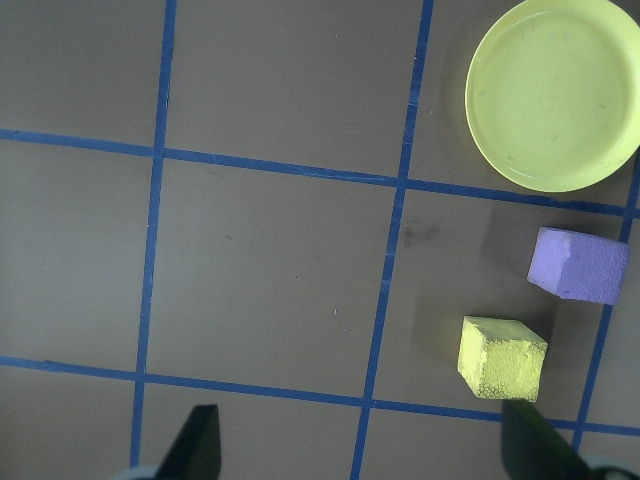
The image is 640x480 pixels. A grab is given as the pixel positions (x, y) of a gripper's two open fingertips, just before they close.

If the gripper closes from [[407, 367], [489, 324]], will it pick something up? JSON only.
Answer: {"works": false, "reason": "finger_hits_object"}

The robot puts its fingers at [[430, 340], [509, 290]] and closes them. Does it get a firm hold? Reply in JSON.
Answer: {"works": false, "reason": "slips"}

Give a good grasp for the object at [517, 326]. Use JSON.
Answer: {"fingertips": [[458, 377], [537, 331]]}

